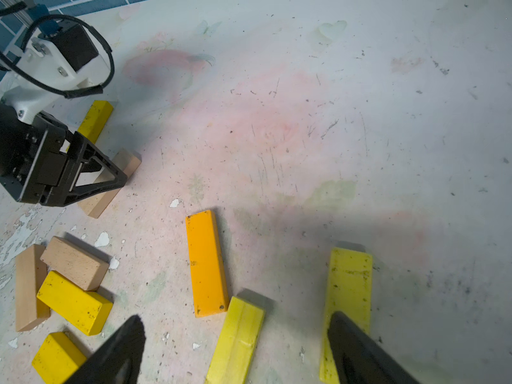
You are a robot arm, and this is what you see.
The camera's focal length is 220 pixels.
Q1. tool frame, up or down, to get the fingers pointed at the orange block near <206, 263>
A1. Down.

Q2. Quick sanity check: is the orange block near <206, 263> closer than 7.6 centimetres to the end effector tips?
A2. No.

